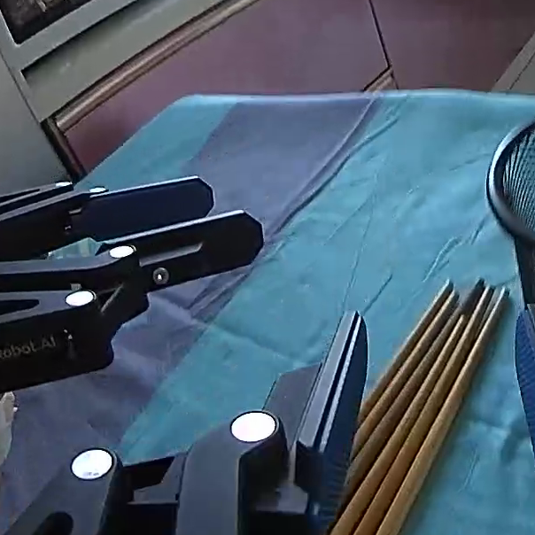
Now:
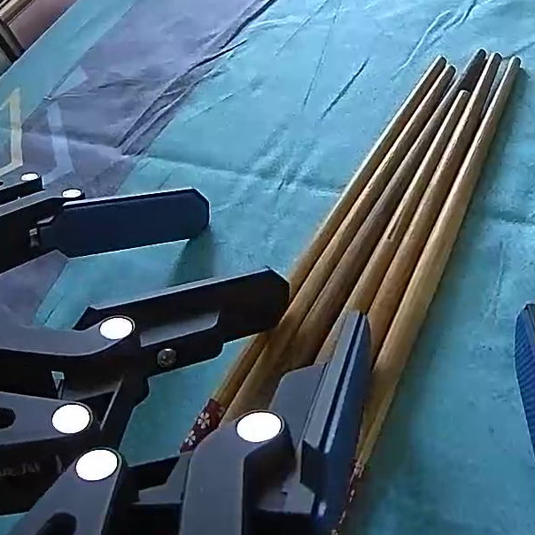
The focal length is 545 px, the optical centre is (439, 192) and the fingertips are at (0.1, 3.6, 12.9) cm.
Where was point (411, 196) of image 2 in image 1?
[419, 397]
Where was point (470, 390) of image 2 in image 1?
out of view
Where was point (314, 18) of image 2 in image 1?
[351, 219]
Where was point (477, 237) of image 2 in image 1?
[461, 433]
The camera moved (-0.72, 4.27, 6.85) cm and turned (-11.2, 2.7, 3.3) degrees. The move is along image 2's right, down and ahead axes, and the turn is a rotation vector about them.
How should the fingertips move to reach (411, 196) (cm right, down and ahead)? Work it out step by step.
Match in image 1: (419, 397)
Lens distortion: too large to triangulate
Estimated depth ≈ 16.0 cm
Right of the camera = (x − centre x) × depth / focal length = (411 − 439) × 16.0 / 545 = -0.8 cm
Down from the camera = (y − centre y) × depth / focal length = (196 − 192) × 16.0 / 545 = 0.1 cm
Offset = (right, down, depth) − fingertips = (-0.8, 0.1, 16.0) − (0.1, 3.6, 12.9) = (-0.9, -3.5, 3.1) cm
If I closed now, would that point be between the fingertips? no
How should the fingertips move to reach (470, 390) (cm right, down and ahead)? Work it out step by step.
Match in image 1: out of view, so can't triangulate
Estimated depth ≈ 12.2 cm
Right of the camera ≈ 0.7 cm
Down from the camera ≈ 4.6 cm
Offset = (right, down, depth) − fingertips = (0.7, 4.6, 12.2) − (0.1, 3.6, 12.9) = (0.6, 1.0, -0.7) cm
If I closed now, would that point be between the fingertips? yes
